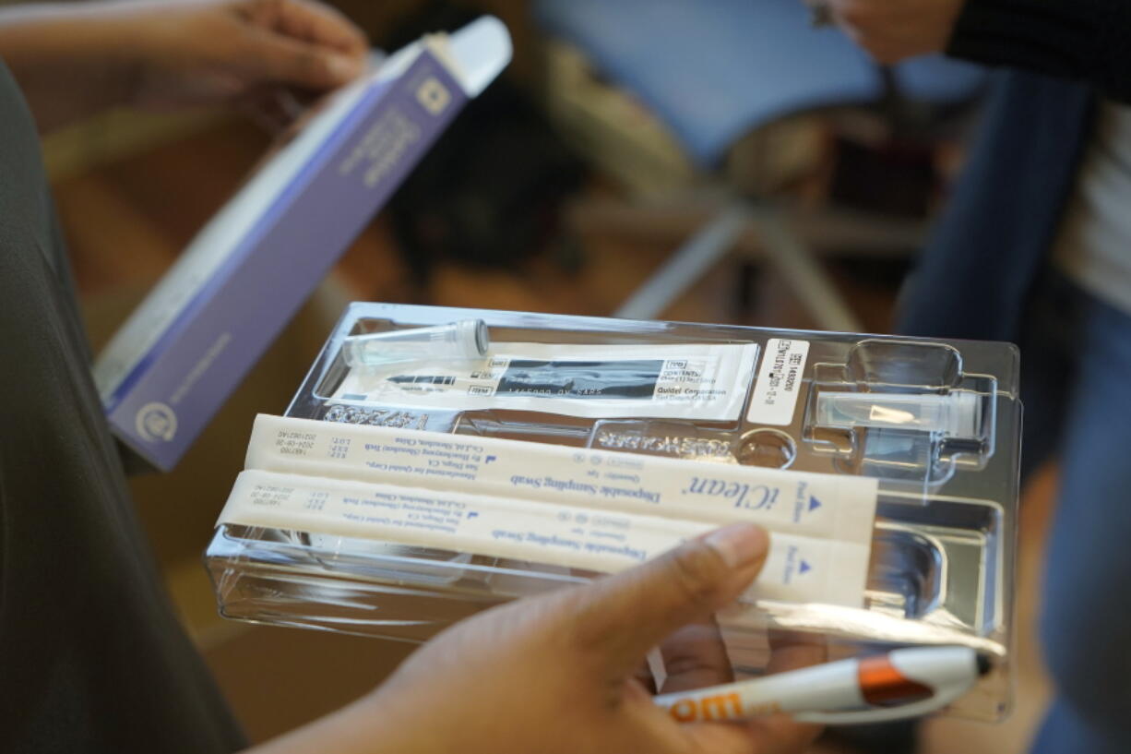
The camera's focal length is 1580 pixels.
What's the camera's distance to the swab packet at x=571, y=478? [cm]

Approximately 42.7 centimeters

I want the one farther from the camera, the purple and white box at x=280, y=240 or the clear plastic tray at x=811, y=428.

The purple and white box

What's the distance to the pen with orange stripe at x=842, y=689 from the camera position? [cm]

Approximately 38.9 centimeters

